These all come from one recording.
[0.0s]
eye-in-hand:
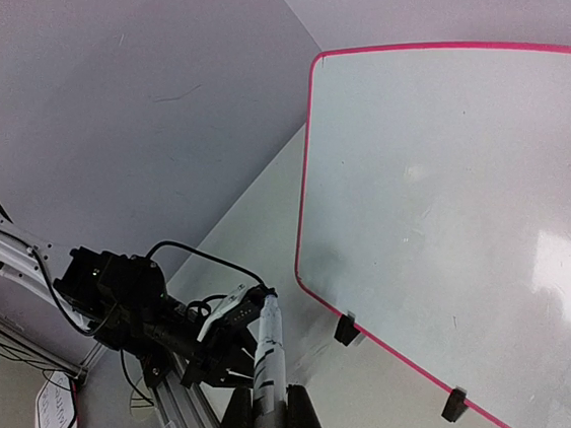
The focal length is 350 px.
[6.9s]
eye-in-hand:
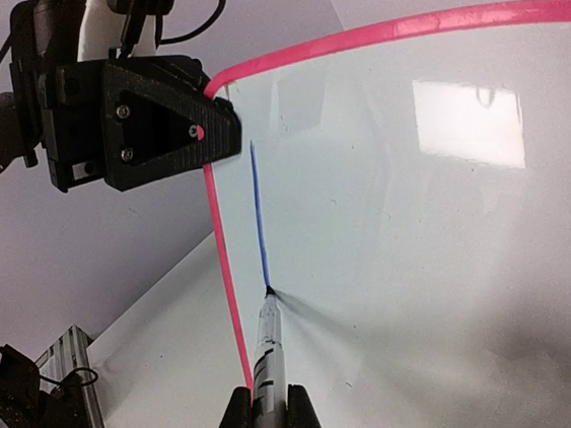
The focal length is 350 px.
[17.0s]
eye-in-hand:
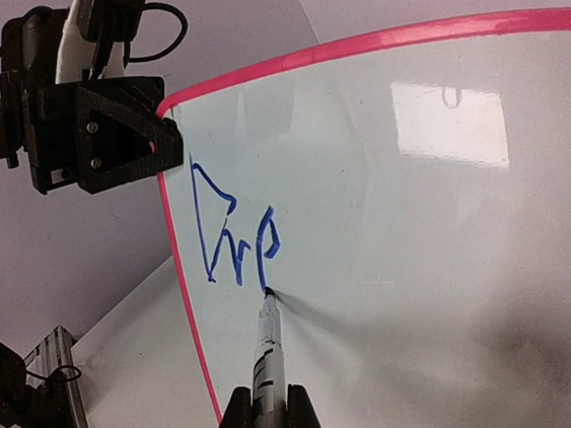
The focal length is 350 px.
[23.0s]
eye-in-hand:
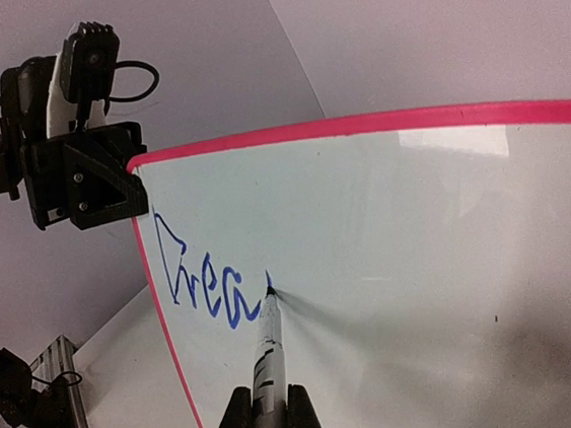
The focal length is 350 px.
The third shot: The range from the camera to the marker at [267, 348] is 11.3 centimetres.
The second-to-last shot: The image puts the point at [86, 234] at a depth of 53.5 centimetres.
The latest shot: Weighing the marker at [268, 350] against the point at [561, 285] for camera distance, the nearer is the point at [561, 285].
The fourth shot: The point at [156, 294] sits 22.7 centimetres from the camera.
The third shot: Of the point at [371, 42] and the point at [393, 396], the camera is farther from the point at [393, 396].
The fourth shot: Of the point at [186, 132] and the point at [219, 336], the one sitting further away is the point at [186, 132].
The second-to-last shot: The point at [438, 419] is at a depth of 11.0 centimetres.
